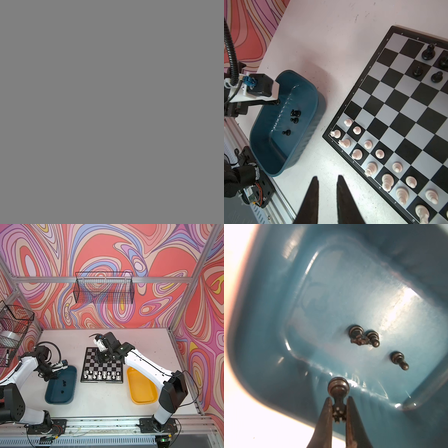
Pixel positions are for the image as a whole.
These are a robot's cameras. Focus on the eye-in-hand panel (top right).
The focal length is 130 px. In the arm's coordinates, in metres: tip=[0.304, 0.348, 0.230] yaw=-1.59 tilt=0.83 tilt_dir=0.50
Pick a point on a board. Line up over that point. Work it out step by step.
Board: at (415, 49)
Where the gripper would land: (372, 155)
Error right in the picture ≈ 0.099 m
Error up in the picture ≈ 0.189 m
Picture right, in the arm's axes = (cos(yaw), sin(yaw)) = (cos(-1.59), sin(-1.59)) = (-0.019, -1.000)
Picture up, in the arm's axes = (-sin(yaw), cos(yaw)) = (1.000, -0.019)
Move = error right × picture right + error up × picture up = 0.099 × (-0.019, -1.000) + 0.189 × (1.000, -0.019) = (0.187, -0.103) m
Target = tip + move = (0.304, 0.348) + (0.187, -0.103) = (0.491, 0.245) m
Length of the move = √(0.187² + (-0.103)²) = 0.213 m
Lined up before moving (within 0.02 m)? 0.213 ≥ 0.02, so no
